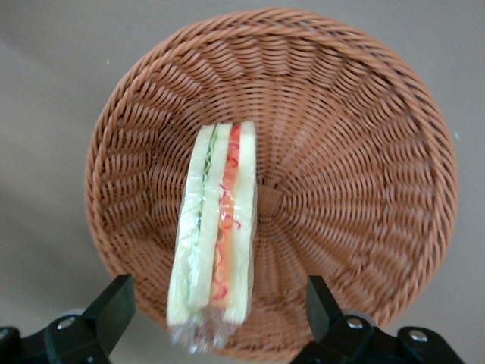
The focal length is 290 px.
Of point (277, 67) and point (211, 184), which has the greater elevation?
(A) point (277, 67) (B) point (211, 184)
B
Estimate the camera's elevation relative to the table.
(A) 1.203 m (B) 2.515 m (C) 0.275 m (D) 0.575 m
C
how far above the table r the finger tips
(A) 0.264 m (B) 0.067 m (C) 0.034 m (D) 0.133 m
D
